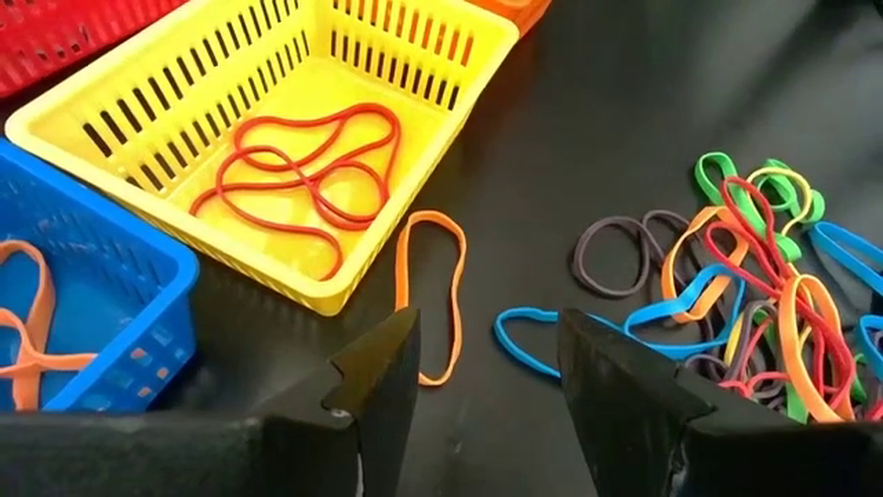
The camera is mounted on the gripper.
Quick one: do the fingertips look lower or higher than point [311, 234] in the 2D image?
The fingertips are lower in the 2D image.
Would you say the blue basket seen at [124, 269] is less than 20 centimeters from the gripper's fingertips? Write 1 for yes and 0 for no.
1
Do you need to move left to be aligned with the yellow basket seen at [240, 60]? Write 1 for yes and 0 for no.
1
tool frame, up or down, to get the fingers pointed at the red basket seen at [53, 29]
For pointing at the red basket seen at [53, 29], the required vertical shift in the tool frame is up.
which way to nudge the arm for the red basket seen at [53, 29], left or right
That's left.
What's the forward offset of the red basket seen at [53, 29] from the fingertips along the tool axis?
I'd say 4.7 inches.
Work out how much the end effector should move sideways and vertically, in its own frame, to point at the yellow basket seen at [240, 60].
Go 4.0 inches to the left and 2.7 inches up.
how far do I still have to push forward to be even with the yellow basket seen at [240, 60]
4.6 inches.
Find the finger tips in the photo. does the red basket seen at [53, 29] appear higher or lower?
In the photo, the red basket seen at [53, 29] appears higher than the finger tips.
